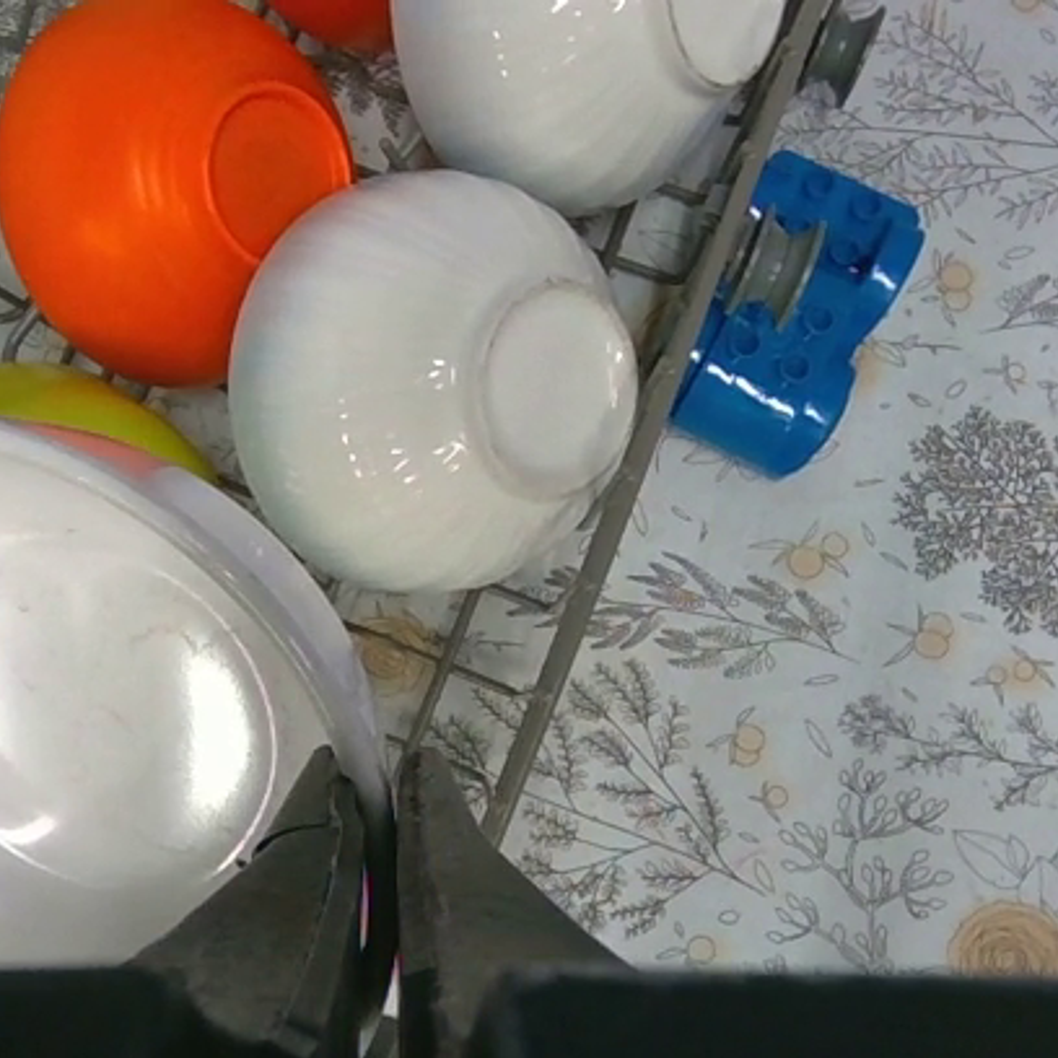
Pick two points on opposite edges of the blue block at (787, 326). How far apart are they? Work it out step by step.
Real span ≈ 9.6 cm
Edges: (727, 452), (856, 182)
Span in pixels = √((856 − 727)² + (452 − 182)²) = 299 px
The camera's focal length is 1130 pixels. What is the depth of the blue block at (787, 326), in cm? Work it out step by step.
Depth = focal length × real span / span in pixels = 1130 × 9.6 / 299 = 36.3 cm
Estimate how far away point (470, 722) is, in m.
0.37
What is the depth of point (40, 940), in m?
0.18
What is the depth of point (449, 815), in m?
0.12
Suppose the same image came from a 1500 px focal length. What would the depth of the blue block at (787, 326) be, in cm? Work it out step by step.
Depth = focal length × real span / span in pixels = 1500 × 9.6 / 299 = 48.2 cm
